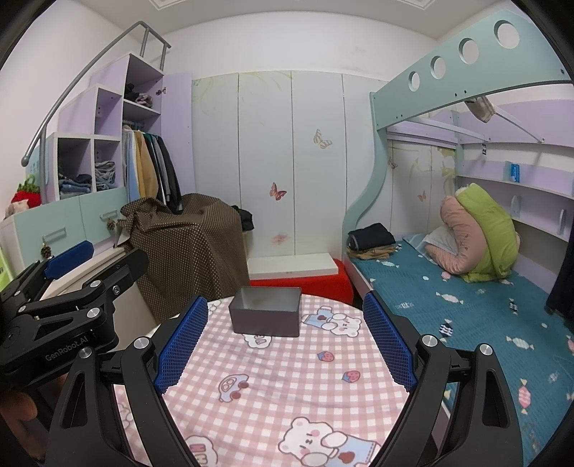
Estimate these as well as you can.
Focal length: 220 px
[request] Could you check which is nearer to the camera, the teal sheet seen at 466,308 or the surface at 317,219?
[reply] teal sheet seen at 466,308
[request] Could you check which is nearer to the camera, the surface at 200,368 or the surface at 404,333?
[reply] surface at 404,333
[request] Could you check which is nearer to the camera, the surface at 335,380 or the surface at 441,278?
[reply] surface at 335,380
[request] Could you check which is nearer to the camera, the surface at 209,299 or the surface at 337,223?
[reply] surface at 209,299
